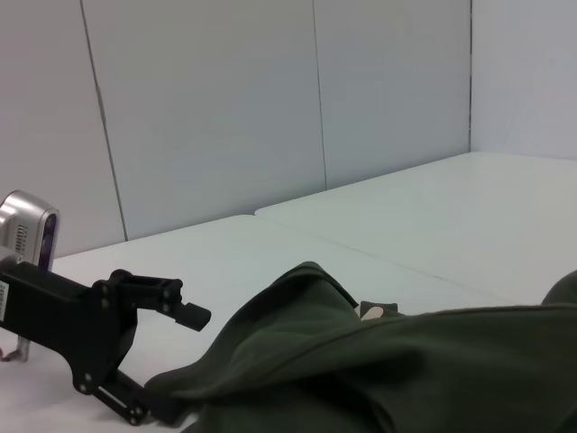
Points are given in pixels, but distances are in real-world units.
Q1. I'm wondering how far pixel column 114, row 203 is from pixel column 267, row 319.
A1. About 48.2 centimeters.

Q2. For this photo, is pixel column 114, row 203 or pixel column 423, row 360 closer to the camera?
A2. Pixel column 423, row 360 is in front.

Q3. So how far away from us is pixel column 72, row 161 in this picture?
A3. Looks like 78.8 centimeters.

Q4. From where this photo was taken, how far away is pixel column 409, row 408?
A4. I'd estimate 33.9 centimeters.

